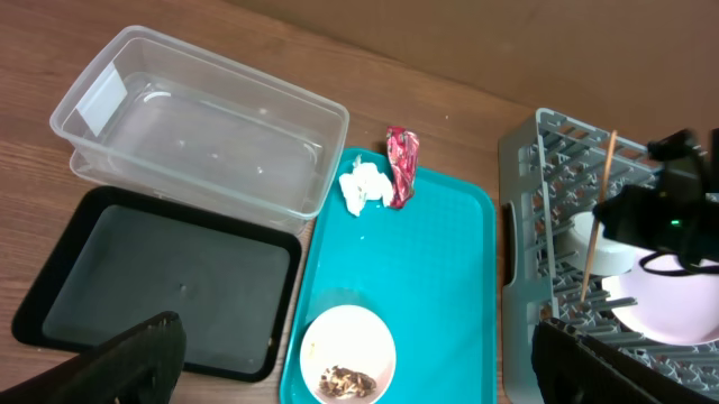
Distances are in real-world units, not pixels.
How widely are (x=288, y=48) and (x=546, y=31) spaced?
0.463 m

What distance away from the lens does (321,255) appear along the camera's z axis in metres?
0.531

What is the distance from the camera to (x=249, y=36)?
650mm

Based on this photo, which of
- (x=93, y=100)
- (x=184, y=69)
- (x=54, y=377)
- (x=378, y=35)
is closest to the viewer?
(x=54, y=377)

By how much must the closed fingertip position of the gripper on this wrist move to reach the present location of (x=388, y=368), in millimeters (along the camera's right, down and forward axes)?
(35, 177, 367)

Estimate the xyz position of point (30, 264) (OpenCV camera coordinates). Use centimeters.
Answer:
(-38.3, 7.1, 41.9)

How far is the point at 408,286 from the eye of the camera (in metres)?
0.553

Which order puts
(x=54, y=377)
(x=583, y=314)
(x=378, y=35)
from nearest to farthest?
1. (x=54, y=377)
2. (x=583, y=314)
3. (x=378, y=35)

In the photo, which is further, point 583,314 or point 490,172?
point 490,172

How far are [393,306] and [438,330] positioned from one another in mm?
77

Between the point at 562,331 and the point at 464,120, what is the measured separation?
69.8cm

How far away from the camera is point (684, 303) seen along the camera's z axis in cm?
54.6

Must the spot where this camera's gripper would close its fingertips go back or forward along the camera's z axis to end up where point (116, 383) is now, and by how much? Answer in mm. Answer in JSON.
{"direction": "back", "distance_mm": 26}

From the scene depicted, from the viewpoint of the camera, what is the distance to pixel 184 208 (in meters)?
0.471

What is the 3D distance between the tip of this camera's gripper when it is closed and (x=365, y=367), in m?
0.416

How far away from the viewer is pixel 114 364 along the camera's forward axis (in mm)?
69

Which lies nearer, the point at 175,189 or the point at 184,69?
the point at 175,189

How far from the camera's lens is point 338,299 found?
1.684 ft

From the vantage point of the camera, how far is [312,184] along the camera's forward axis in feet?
1.853

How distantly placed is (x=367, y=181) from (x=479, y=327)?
0.285 m

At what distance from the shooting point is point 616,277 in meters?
0.618

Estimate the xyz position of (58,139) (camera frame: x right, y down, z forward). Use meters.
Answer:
(-0.402, -0.084, 0.480)

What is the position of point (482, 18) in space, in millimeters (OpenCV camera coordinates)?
(213, -323, 635)

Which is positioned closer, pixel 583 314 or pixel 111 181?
pixel 111 181

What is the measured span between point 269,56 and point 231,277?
39.5 centimetres

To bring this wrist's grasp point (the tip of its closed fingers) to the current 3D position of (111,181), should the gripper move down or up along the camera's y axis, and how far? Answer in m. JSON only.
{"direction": "up", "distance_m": 0.062}

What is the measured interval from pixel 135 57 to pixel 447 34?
1.683 ft
